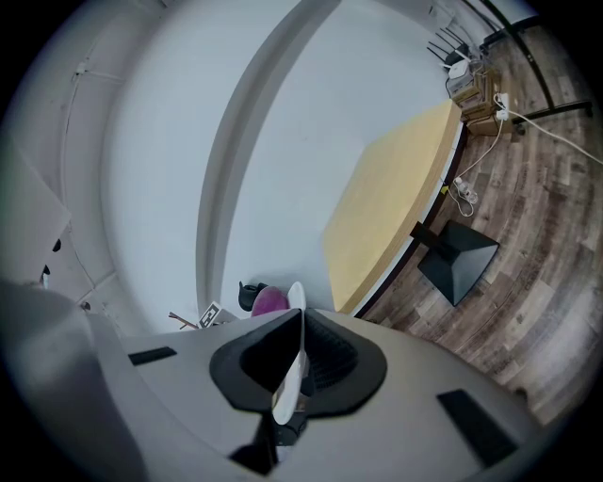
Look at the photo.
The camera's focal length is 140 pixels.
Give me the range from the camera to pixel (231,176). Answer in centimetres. 80.5 centimeters
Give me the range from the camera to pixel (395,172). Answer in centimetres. 35.2 centimeters
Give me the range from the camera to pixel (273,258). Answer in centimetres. 102.4 centimeters
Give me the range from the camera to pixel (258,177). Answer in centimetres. 80.7 centimeters
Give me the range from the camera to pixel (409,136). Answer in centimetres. 32.0 centimeters
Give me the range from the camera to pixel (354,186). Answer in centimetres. 65.6 centimeters
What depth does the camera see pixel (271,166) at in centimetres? 77.9 centimeters
